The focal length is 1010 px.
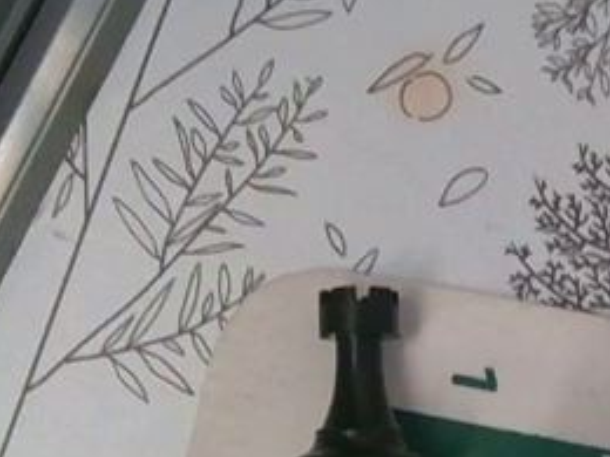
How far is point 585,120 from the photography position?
14.4 cm

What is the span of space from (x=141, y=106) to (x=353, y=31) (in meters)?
0.033

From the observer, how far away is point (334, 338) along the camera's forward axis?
144mm

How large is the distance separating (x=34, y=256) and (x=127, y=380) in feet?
0.074

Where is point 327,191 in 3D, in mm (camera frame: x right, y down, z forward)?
(4, -5, 147)

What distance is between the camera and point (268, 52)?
0.492ft

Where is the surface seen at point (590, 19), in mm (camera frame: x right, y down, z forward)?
(42, -31, 145)

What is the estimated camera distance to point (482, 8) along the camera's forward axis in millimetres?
147

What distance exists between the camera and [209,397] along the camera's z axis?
14.5 centimetres

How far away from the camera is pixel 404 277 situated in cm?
14.4

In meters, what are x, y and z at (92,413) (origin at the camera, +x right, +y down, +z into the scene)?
(-0.030, 0.027, 0.148)

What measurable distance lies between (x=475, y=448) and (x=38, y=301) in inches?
2.60

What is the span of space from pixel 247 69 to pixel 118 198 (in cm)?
2.6

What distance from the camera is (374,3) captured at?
149 mm

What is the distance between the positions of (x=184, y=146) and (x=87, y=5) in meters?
0.025

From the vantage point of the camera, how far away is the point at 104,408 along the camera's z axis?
14.8 centimetres

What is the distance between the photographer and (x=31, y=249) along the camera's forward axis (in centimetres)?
15.2

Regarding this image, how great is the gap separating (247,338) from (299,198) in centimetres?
2.1
